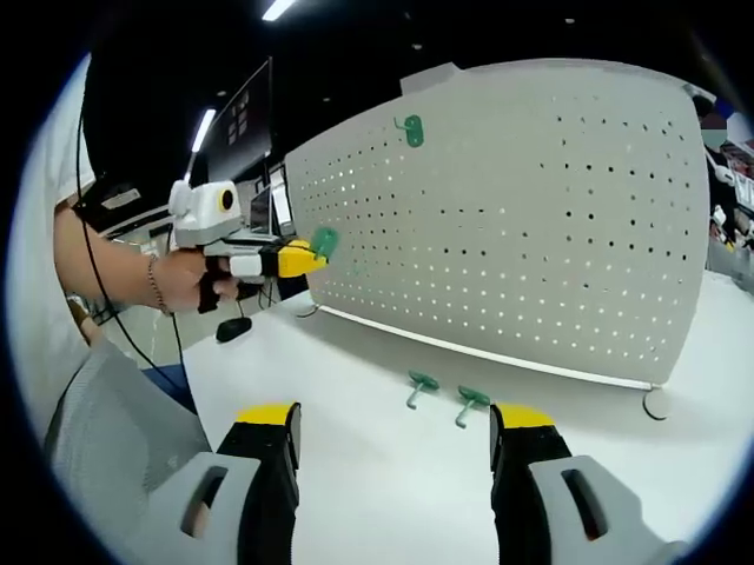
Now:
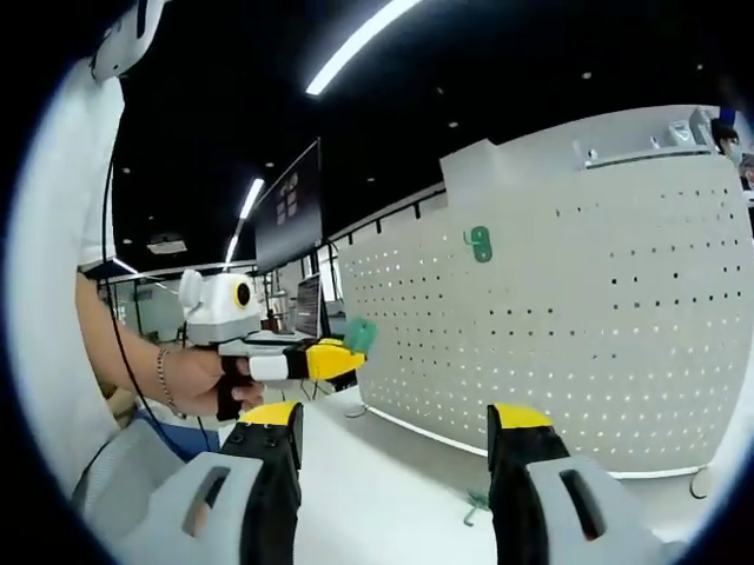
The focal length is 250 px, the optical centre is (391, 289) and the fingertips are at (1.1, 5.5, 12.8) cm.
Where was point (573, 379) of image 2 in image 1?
[524, 282]
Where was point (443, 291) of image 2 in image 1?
[389, 193]
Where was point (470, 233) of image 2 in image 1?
[403, 122]
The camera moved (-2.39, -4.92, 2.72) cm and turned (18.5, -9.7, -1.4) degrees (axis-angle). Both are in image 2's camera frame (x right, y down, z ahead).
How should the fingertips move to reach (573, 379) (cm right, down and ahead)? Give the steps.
In image 1: (524, 282)
Lens distortion: too large to triangulate
Depth ~ 21.3 cm
Right of the camera ~ 20.5 cm
Down from the camera ~ 10.2 cm
Offset = (right, down, depth) - fingertips = (20.5, 10.2, 21.3) - (1.1, 5.5, 12.8) = (19.4, 4.7, 8.5) cm
Between the fingers? no
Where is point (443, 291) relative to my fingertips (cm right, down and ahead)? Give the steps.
In image 1: (389, 193)
Lens distortion: too large to triangulate
Depth ~ 34.5 cm
Right of the camera = (x - centre x) * depth / focal length = (443 - 391) * 34.5 / 250 = 7.2 cm
Down from the camera = (y - centre y) * depth / focal length = (291 - 289) * 34.5 / 250 = 0.3 cm
Offset = (right, down, depth) - fingertips = (7.2, 0.3, 34.5) - (1.1, 5.5, 12.8) = (6.1, -5.2, 21.7) cm
Between the fingers? no
